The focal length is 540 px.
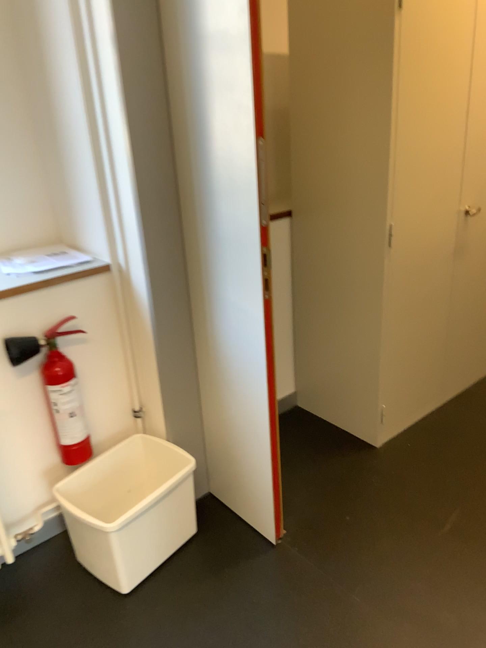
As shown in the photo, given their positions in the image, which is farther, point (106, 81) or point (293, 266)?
point (293, 266)

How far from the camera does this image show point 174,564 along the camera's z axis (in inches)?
73.1

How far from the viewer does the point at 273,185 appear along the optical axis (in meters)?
2.61

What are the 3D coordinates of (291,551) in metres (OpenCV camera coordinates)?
(0.17, 0.81, 1.87)

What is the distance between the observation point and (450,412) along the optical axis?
2.59 meters

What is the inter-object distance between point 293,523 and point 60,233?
57.5 inches

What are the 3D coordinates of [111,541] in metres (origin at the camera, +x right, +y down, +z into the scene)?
(-0.40, 0.70, 1.67)

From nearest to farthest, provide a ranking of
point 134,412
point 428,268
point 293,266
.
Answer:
point 134,412 → point 428,268 → point 293,266

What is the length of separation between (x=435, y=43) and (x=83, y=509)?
6.64ft

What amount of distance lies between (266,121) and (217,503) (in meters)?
1.69

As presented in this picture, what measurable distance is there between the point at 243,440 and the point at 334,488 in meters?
0.53

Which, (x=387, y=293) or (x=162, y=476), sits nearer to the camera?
(x=162, y=476)

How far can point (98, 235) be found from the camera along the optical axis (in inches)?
76.4

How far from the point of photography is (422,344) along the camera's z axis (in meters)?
2.49

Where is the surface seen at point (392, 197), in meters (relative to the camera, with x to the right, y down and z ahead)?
(0.57, -0.45, 2.04)

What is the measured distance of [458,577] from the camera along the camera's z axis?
1.74 metres

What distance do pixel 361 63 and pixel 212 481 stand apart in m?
1.65

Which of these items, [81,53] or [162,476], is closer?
[81,53]

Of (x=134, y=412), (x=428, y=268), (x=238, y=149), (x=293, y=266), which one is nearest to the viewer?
(x=238, y=149)

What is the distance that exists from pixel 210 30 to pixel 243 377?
1.01 m

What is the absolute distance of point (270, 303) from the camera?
99.7 inches

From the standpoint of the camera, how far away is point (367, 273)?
2162 mm

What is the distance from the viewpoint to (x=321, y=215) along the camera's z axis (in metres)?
2.25
